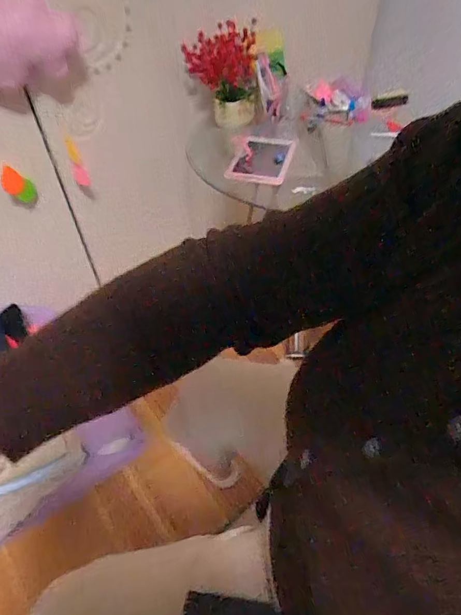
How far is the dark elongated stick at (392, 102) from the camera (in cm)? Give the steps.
Endpoints: (370, 104), (408, 98)
Actual size ≈ 10.4 cm
Apparent size = √((408 − 370)² + (104 − 98)²) = 38 px
Focal length ≈ 390 px
Distance from the camera = focal length × actual size ÷ apparent size = 390 × 10.4 ÷ 38 = 106.7 cm
